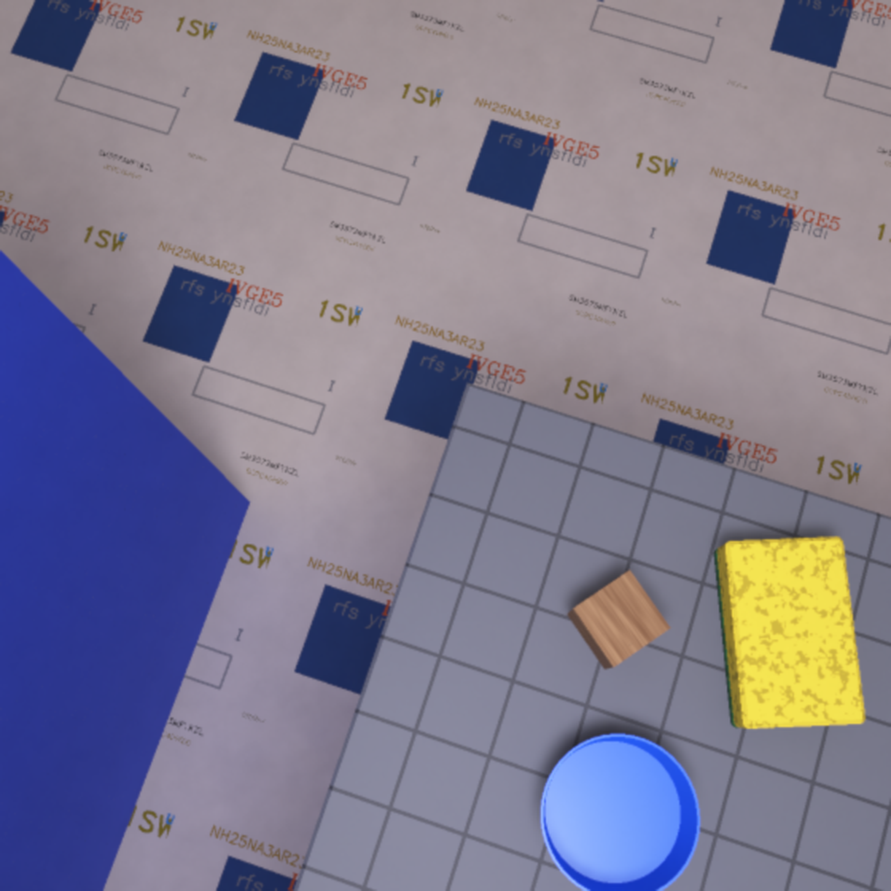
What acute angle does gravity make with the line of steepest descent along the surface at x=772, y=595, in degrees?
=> 90 deg
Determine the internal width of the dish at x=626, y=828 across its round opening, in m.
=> 0.069 metres
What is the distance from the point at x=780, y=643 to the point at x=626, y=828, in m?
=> 0.112 metres
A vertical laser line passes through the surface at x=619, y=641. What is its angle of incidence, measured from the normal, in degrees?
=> 0 deg
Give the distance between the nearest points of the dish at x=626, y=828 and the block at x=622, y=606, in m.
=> 0.030 metres
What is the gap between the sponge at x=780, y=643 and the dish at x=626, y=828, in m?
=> 0.035 metres
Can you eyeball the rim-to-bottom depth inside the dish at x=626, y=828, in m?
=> 0.024 metres
